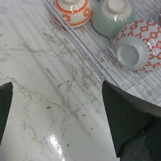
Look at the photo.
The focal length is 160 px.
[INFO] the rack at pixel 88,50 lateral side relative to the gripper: right
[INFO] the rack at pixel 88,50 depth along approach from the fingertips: 0.202m
